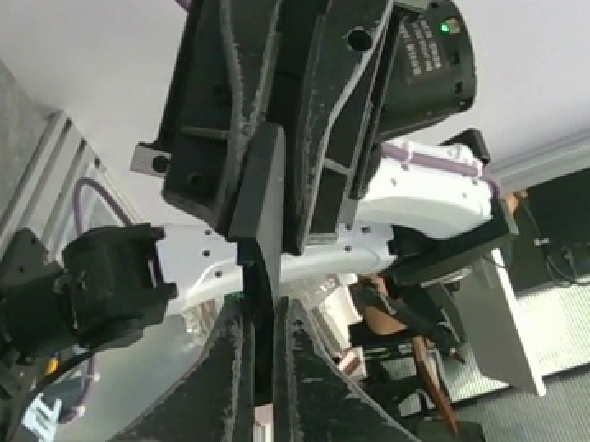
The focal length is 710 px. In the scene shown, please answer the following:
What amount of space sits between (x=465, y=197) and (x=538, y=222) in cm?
55.7

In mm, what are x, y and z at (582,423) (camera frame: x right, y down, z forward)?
(1702, 1198, 4246)

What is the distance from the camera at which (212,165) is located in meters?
0.226

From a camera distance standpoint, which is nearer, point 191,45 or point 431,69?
point 191,45

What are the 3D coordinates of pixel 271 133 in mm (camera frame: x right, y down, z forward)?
(-6, -21, 172)

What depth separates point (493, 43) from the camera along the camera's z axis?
78.5 centimetres

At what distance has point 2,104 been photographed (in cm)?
69.3

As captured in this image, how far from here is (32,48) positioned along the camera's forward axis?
2.451 ft

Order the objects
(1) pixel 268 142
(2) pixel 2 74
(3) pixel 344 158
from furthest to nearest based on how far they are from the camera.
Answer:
(2) pixel 2 74, (3) pixel 344 158, (1) pixel 268 142

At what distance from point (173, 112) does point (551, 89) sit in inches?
27.21

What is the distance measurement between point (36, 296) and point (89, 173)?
291 millimetres

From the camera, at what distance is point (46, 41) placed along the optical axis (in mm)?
749

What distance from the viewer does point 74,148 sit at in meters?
0.801

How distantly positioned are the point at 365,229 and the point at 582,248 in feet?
2.016

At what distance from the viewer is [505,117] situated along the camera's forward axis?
85.2 centimetres

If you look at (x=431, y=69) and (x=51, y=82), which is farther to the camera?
(x=51, y=82)

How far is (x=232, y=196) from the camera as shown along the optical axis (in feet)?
0.553

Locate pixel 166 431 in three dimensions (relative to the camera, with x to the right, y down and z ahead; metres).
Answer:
(-0.014, 0.023, 0.078)

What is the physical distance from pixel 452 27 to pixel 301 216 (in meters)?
0.182

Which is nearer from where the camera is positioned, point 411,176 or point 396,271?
point 411,176

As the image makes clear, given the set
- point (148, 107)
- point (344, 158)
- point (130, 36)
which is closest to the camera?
point (344, 158)

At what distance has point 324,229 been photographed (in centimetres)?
23.4

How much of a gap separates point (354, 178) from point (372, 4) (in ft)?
0.206
